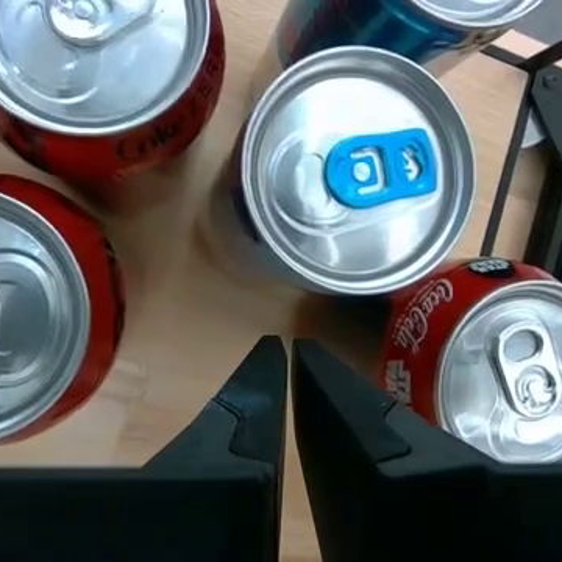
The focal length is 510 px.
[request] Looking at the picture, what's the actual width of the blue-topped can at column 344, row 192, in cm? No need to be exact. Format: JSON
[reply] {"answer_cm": 5}
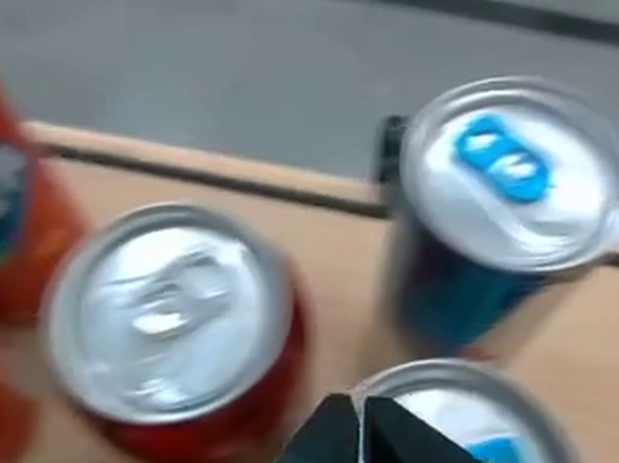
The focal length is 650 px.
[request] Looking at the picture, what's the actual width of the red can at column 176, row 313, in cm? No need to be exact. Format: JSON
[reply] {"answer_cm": 7}
